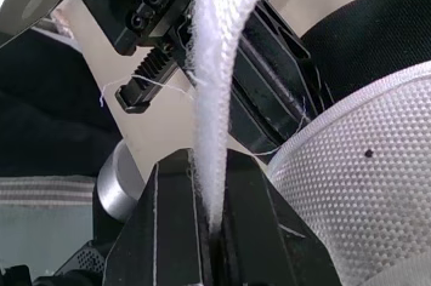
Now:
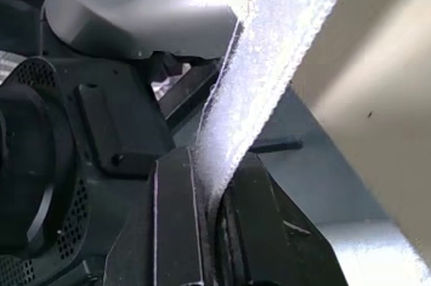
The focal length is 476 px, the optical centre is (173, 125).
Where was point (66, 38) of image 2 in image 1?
[113, 214]
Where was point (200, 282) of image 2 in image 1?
on the gripper
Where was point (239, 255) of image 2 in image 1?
on the gripper
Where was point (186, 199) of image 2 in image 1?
on the gripper
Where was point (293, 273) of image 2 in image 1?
on the gripper
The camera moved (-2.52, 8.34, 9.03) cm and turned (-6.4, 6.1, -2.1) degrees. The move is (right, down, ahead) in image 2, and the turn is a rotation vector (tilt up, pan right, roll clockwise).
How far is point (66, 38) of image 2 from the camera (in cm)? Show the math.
In image 1: (113, 214)
Lens distortion: small
Without the rotation = (113, 214) rotated by (6.4, -6.1, 2.1) degrees = (60, 158)
Parallax in y = 158 − 38 = 120 px
Pixels from centre = 158 − 125 = 33 px
Depth = (focal length × move down − pixels from centre × move ahead) ÷ parallax = (476 × 8.34 − 33 × 9.03) ÷ 120 = (3969.84 − 297.99) ÷ 120 = 3671.85 ÷ 120 = 30.6 cm
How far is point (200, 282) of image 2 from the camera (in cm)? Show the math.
In image 1: it moves with the camera, so can't triangulate
Depth ≈ 6.3 cm
